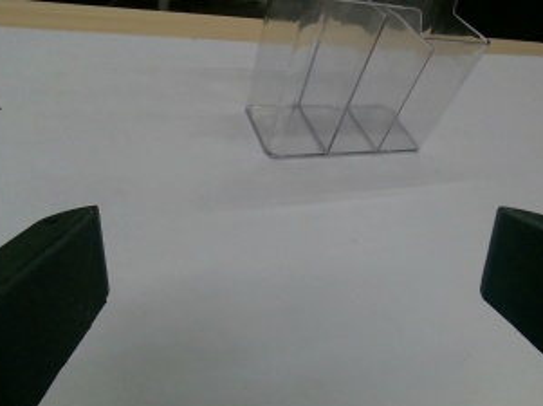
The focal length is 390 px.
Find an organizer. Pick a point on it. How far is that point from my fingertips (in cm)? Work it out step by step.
Where the fingertips would meet: pixel (304, 223), depth ~ 11.2 cm
Organizer: pixel (365, 64), depth ~ 22.5 cm
Forward = object depth - fingertip depth = 22.5 - 11.2 = 11.3 cm
Right of the fingertips ~ 4.5 cm
Down from the fingertips ~ -9.0 cm
Straight-line distance = sqrt(forward**2 + right**2 + down**2) = sqrt(11.3**2 + 4.5**2 + (-9.0)**2) = 15.1 cm
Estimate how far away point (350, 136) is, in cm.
26.8
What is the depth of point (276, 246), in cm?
21.1
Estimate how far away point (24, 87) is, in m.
0.251
